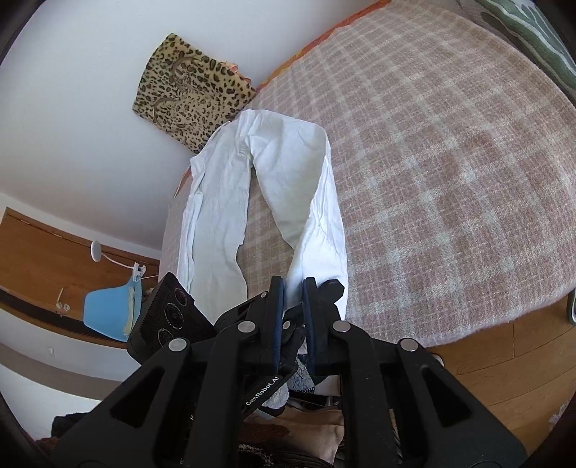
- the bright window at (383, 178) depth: Bright window not visible
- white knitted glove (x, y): No white knitted glove in view
- the surface at (236, 354) depth estimate: 7 cm
- the surface at (198, 136) → the surface at (203, 258) length: 45 cm
- pixel of the bed: (449, 172)
